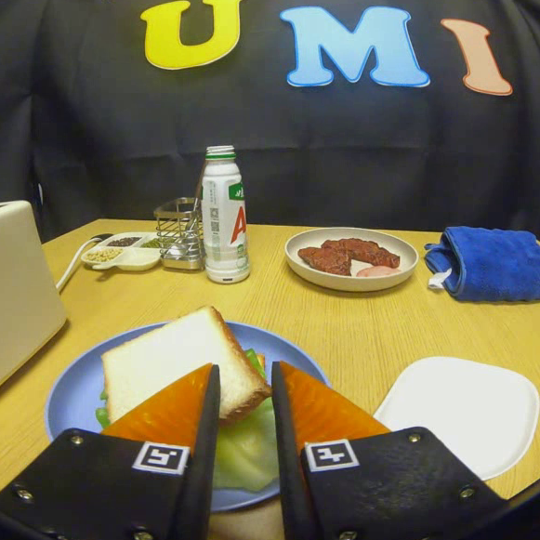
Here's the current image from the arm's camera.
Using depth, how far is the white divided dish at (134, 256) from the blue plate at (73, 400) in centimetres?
34.0 cm
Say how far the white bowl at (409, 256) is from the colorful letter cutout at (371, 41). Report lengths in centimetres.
62.1 cm
